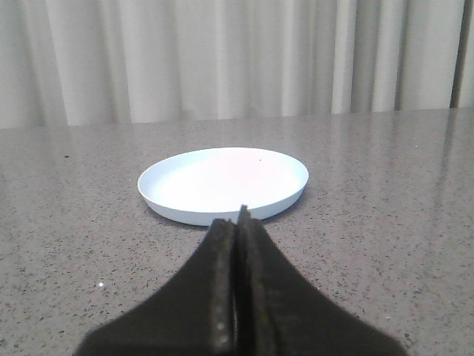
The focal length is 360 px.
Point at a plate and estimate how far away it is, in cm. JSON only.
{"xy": [223, 182], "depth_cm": 43.0}
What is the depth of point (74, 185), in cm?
44.3
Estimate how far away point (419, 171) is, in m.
0.436
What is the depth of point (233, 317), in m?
0.071
